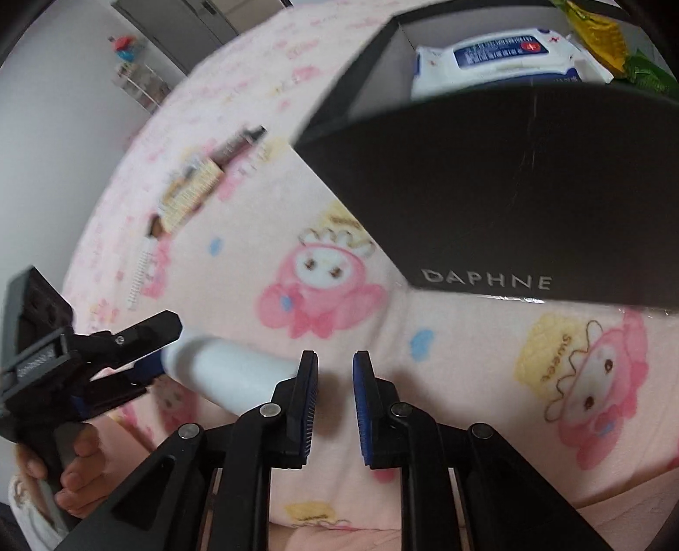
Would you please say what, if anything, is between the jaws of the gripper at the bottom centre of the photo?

Nothing; its jaws are open and empty.

The black DAPHNE box near (x=490, y=200) or the roll near (x=233, y=374), farther from camera?

The roll is deeper.

Kindly provide the distance between the black DAPHNE box near (x=490, y=200) and the spot at pixel (x=337, y=477). Answer in m.

~0.160 metres

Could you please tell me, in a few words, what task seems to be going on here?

Handling small items near a box, possibly tidying up.

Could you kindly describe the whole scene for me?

A pale pink blanket printed with pink cartoon characters covers the surface, and a black box marked DAPHNE with several packets inside sits at the upper right. On the left, a hand operates a black gripper at one end of a pale blue-white cylinder, while another black gripper reaches in from the bottom. A few small items lie on the blanket at the upper left, with a pale wall and grey cabinet doors behind.

How far from the camera would you say the spot at pixel (x=334, y=371) is in m?

0.151 metres.

